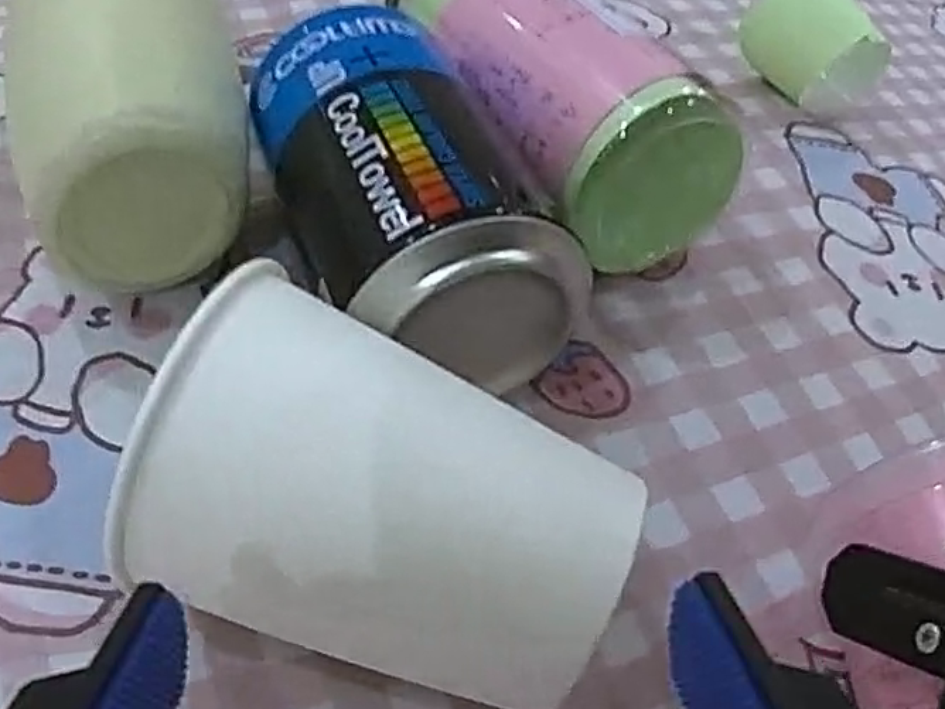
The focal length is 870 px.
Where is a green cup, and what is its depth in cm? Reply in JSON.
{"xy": [805, 33], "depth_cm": 32.1}
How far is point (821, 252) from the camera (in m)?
0.289
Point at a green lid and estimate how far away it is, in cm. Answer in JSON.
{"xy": [647, 186], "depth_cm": 24.1}
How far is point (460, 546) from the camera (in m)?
0.145
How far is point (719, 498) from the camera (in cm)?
21.8
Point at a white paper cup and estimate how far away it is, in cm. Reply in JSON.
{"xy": [317, 486], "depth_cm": 14.4}
